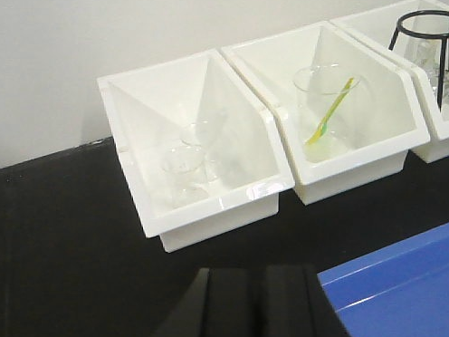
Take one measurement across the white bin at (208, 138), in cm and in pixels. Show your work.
True size ≈ 15.4 cm
Endpoints: (122, 169), (272, 116)
Apparent size = √((272 − 122)² + (169 − 116)²) = 159 px
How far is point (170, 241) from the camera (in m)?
0.462
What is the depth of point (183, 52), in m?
0.634
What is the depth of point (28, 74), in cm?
57.6
